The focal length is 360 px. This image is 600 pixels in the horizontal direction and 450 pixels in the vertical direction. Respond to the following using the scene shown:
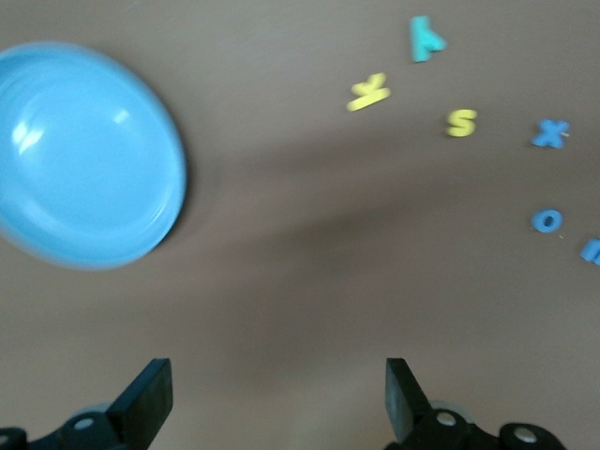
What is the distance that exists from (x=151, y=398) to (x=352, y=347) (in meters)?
0.33

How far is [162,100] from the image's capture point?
1.078ft

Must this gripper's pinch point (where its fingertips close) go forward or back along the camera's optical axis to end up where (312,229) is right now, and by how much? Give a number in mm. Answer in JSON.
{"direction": "forward", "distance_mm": 212}

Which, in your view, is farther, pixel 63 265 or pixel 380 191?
pixel 63 265

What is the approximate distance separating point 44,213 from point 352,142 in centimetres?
31.2

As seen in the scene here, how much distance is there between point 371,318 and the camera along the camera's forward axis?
416 mm

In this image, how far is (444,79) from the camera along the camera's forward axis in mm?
325

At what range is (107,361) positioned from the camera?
43.7cm

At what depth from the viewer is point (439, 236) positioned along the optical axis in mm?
380

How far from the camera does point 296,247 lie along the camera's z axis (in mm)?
384

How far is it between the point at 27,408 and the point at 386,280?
482 millimetres

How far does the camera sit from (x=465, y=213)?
37.1 cm

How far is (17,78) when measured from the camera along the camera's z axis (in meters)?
0.31

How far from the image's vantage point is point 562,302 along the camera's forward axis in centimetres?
41.1

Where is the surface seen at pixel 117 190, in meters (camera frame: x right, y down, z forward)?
(-0.181, -0.037, 0.352)

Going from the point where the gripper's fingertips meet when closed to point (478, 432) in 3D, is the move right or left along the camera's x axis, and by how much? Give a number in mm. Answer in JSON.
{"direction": "right", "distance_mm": 61}

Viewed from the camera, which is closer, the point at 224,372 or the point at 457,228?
the point at 457,228

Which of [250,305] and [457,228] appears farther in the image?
[250,305]

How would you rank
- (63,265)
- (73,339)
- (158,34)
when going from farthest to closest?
(73,339), (63,265), (158,34)

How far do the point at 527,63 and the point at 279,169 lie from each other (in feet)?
0.79

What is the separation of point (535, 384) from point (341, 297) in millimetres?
283

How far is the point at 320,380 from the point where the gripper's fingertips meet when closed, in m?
0.31

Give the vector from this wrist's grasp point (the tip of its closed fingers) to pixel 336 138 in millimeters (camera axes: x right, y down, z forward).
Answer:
(42, -148, 179)

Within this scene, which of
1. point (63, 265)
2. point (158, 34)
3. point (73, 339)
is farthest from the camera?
point (73, 339)

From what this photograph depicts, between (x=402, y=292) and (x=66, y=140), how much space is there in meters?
0.37

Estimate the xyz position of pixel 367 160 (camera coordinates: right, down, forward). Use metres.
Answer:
(0.062, -0.066, 0.351)

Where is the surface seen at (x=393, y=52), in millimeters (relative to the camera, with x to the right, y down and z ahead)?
(79, -155, 317)
